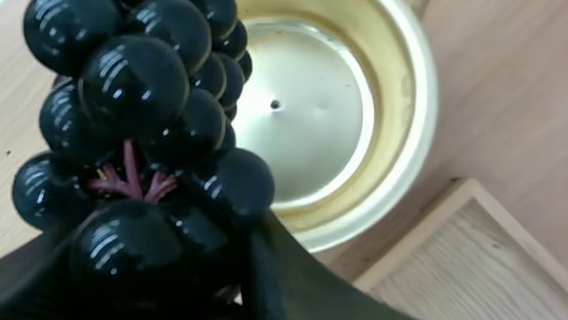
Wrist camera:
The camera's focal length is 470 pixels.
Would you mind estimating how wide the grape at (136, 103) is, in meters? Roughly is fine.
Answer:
About 0.02 meters.
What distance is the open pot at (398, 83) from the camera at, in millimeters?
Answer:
About 232 millimeters.
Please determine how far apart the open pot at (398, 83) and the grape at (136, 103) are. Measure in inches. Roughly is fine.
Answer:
About 7 inches.
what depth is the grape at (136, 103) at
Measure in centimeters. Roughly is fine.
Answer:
About 9 centimeters.
